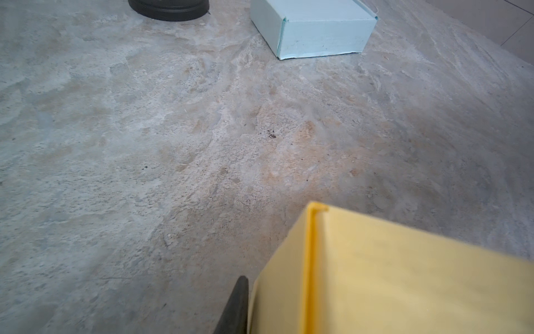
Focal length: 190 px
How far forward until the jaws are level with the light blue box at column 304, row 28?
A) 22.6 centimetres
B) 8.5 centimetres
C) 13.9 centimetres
A
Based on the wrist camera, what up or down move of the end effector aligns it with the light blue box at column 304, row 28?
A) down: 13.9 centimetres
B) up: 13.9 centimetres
B
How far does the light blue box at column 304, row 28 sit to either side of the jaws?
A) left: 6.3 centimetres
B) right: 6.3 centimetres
B
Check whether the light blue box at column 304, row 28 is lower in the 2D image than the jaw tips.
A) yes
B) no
B
